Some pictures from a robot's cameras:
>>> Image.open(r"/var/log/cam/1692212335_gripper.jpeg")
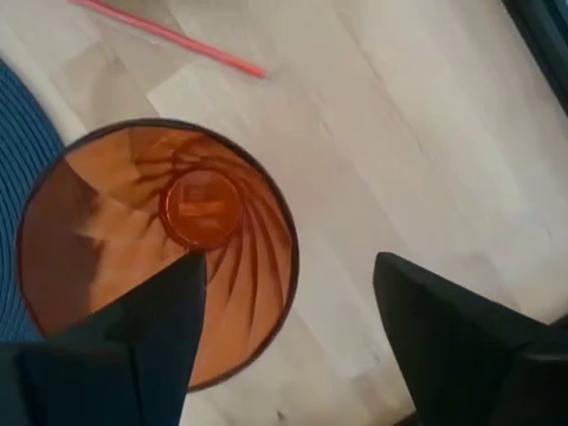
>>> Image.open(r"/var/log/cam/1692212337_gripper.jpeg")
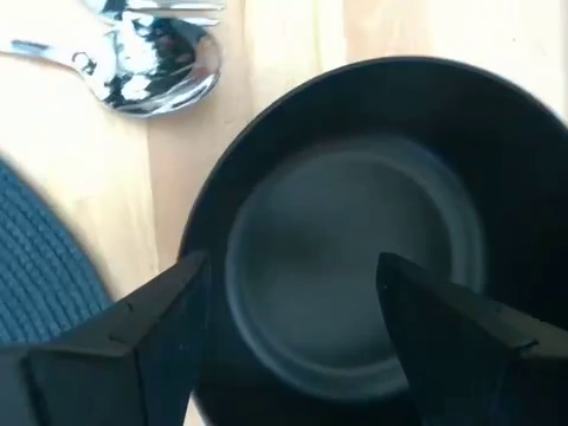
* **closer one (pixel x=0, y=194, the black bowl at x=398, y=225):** pixel x=0, y=194
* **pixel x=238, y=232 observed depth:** 187 mm
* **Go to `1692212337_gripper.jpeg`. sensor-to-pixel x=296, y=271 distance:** 197 mm
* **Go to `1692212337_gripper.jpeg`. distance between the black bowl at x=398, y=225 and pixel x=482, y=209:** 43 mm
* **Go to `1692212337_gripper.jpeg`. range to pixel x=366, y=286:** 206 mm
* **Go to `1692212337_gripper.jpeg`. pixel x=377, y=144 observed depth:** 199 mm
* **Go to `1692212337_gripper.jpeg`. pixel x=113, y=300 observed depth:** 179 mm
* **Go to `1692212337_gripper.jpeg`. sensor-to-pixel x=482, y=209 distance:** 205 mm
